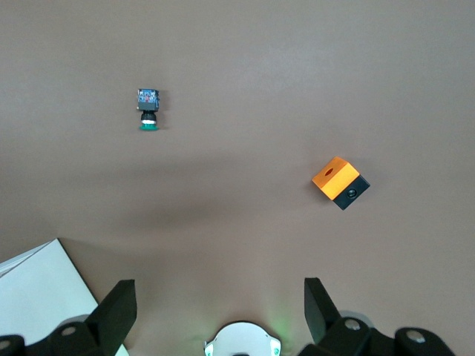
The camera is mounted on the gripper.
Side to side, the width of the orange block located at column 338, row 173 is about 2.7 in.
